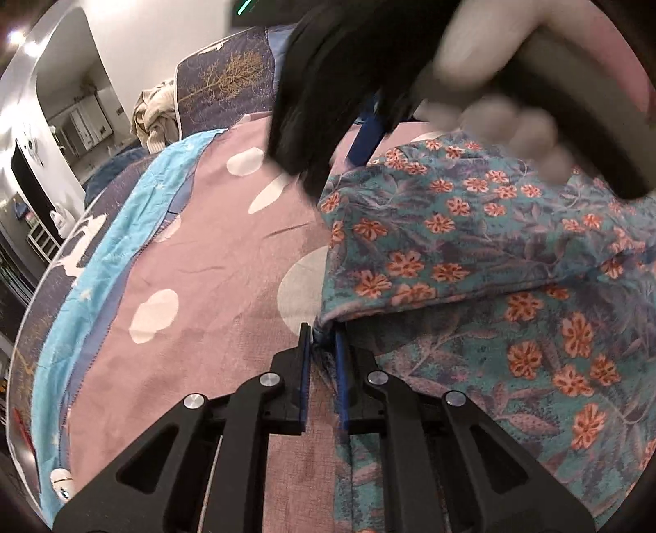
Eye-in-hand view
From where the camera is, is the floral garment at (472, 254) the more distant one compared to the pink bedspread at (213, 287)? no
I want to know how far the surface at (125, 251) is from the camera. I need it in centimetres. Depth: 30.6 centimetres.
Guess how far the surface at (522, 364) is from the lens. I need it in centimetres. Close to 7.5 centimetres.
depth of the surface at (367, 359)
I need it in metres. Looks like 0.090 metres.
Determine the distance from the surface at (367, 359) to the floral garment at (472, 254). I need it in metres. Estimated: 0.078 metres.
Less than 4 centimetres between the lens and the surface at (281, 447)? no
